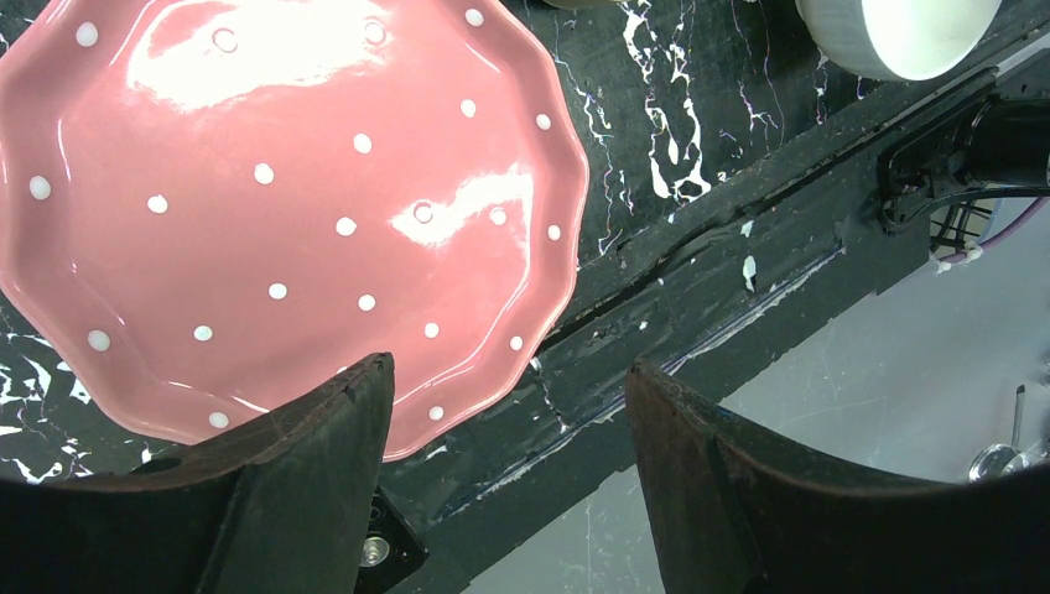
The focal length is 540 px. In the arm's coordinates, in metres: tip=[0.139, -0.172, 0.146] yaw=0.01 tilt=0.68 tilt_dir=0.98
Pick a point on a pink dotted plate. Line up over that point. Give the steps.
Pink dotted plate: at (285, 210)
Spot straight below the gripper: (426, 285)
Gap right in the image ≈ -0.050 m
Gap up in the image ≈ 0.034 m
Image right, in the arm's axes = (cos(yaw), sin(yaw)) = (cos(0.01), sin(0.01)) = (1.000, 0.010)
Image up, in the arm's axes = (-sin(yaw), cos(yaw)) = (-0.010, 1.000)
Move = gap right · image right + gap up · image up = -0.050 · (1.000, 0.010) + 0.034 · (-0.010, 1.000) = (-0.050, 0.034) m
New position = tip + move = (0.139, -0.172) + (-0.050, 0.034) = (0.089, -0.138) m
Distance to move = √((-0.050)² + 0.034²) = 0.060 m
Lined up to begin with (within 0.02 m)? 0.060 ≥ 0.02, so no
